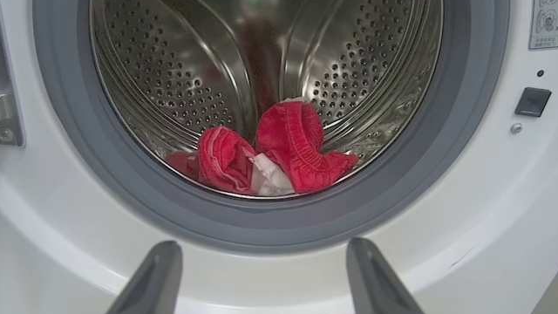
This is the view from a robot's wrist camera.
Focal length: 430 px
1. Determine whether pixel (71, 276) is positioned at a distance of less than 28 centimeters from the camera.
no
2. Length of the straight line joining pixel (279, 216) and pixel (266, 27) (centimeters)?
35.9 centimeters
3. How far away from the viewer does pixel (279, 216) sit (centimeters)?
40.9 centimeters
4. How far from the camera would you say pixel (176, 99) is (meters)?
0.712 meters
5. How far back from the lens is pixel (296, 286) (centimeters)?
41.7 centimeters
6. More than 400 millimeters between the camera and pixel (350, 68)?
yes
